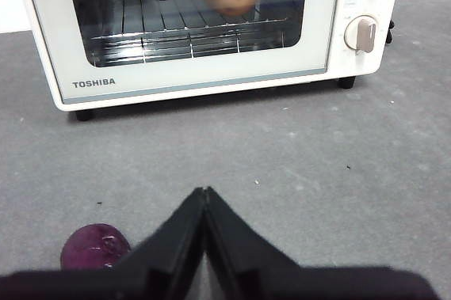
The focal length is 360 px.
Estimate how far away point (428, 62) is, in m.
0.501
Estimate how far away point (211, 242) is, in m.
0.104
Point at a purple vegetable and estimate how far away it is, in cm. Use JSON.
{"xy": [96, 246], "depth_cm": 21.0}
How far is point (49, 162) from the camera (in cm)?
35.0
